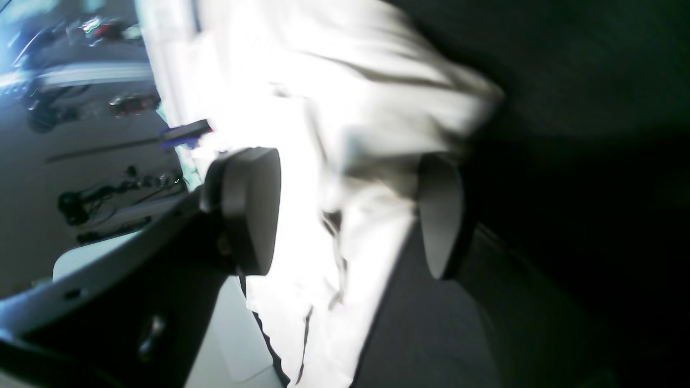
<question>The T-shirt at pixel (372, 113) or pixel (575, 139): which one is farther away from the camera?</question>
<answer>The T-shirt at pixel (372, 113).</answer>
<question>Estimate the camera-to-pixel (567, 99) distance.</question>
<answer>~8.6 centimetres.</answer>
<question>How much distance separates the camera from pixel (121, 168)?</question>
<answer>~145.0 centimetres.</answer>
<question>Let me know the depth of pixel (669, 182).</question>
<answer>~7.1 centimetres.</answer>
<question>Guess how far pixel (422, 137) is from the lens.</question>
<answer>~11.9 centimetres.</answer>
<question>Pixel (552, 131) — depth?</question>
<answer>~9.1 centimetres.</answer>
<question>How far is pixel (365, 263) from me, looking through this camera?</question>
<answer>~18.7 centimetres.</answer>
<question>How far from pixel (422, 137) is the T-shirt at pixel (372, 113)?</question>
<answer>~3.0 centimetres.</answer>
